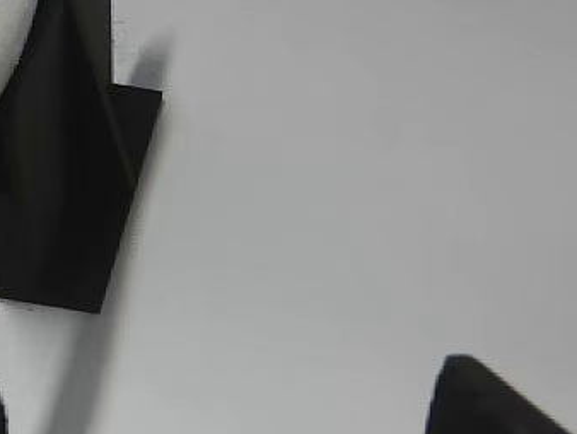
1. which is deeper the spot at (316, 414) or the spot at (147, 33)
spot at (147, 33)
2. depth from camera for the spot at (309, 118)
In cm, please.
50.0
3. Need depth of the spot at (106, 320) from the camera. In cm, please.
38.8
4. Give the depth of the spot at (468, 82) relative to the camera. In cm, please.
54.2
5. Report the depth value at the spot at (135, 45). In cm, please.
52.2
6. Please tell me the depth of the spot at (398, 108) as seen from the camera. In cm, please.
51.6
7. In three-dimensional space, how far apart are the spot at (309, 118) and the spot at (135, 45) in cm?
12.0
